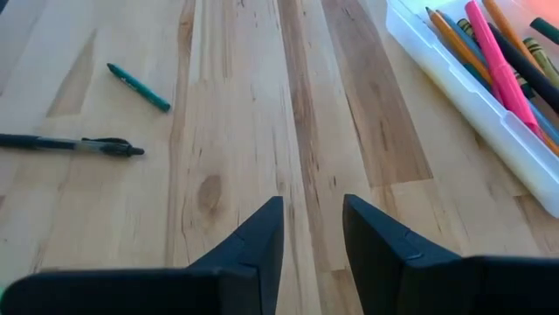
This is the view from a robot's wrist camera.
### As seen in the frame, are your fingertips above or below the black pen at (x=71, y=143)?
Below

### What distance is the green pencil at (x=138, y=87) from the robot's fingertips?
0.207 m

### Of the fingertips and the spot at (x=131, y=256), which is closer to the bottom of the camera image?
The spot at (x=131, y=256)

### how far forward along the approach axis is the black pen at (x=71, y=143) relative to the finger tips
0.115 m

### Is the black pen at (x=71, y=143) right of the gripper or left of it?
Left

